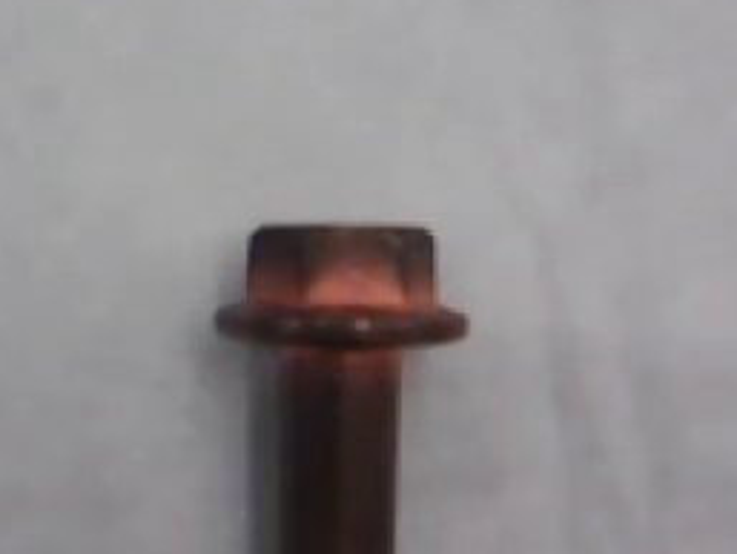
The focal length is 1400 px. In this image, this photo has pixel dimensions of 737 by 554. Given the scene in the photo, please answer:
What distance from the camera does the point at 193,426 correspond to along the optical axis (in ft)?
0.38

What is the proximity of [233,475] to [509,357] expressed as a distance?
0.083 feet

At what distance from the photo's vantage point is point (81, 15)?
0.367ft

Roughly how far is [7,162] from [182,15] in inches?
0.72

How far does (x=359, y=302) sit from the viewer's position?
103 mm

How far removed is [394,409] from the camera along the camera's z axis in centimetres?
10.8

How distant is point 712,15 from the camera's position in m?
0.12

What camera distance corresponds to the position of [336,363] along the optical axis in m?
0.10

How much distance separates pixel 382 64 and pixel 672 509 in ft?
0.15

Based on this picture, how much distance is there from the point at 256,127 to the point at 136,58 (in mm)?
11

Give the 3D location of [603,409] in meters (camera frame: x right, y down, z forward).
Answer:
(0.020, 0.011, 0.120)

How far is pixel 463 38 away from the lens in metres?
0.12

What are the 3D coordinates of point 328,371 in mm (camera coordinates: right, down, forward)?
(-3, 7, 105)

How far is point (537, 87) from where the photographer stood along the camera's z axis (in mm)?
118

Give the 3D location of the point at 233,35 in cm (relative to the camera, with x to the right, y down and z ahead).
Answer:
(-1.1, -2.0, 11.4)

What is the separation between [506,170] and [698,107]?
0.02 m

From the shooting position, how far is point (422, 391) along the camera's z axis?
11.8 centimetres
